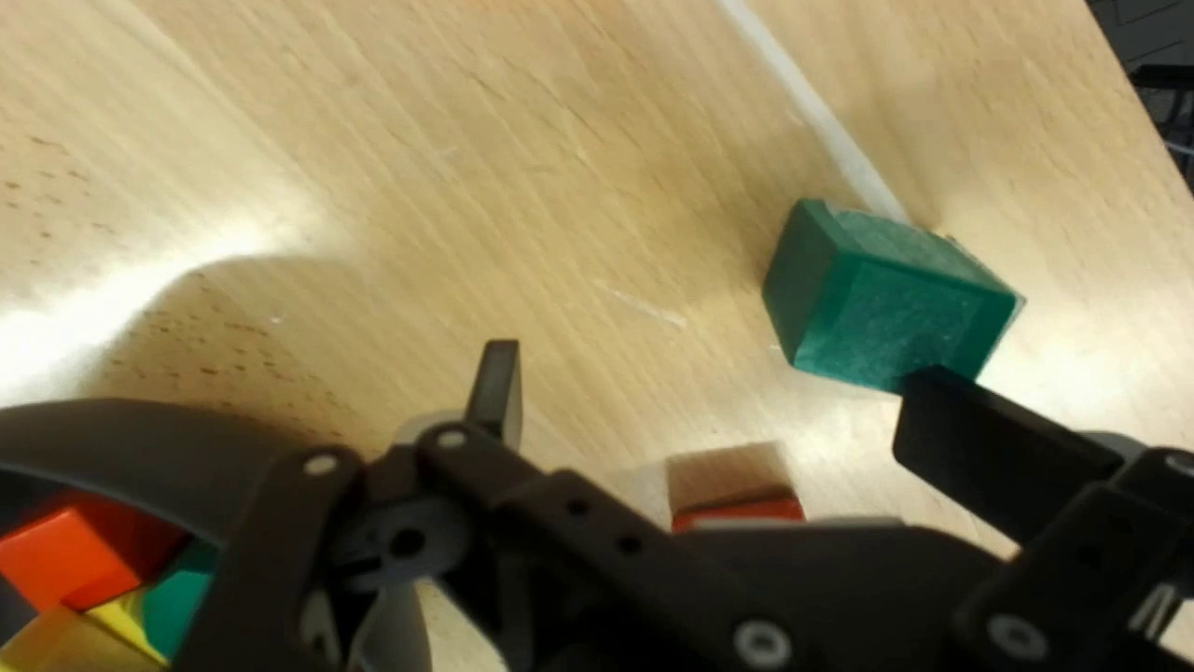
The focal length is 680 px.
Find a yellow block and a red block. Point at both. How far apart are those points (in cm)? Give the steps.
Yellow block: at (63, 642), depth ≈ 17.9 cm
Red block: at (93, 547), depth ≈ 17.8 cm
Gap in the image plane ≈ 2.7 cm
Depth gap = 17.9 - 17.8 = 0.1 cm
Total distance = √(gap in the image plane² + depth gap²) = √(2.7² + 0.1²) = 2.7 cm
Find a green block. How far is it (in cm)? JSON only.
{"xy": [889, 306], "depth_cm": 13.5}
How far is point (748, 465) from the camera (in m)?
0.20
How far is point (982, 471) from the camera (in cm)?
13.0
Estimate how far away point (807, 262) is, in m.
0.15
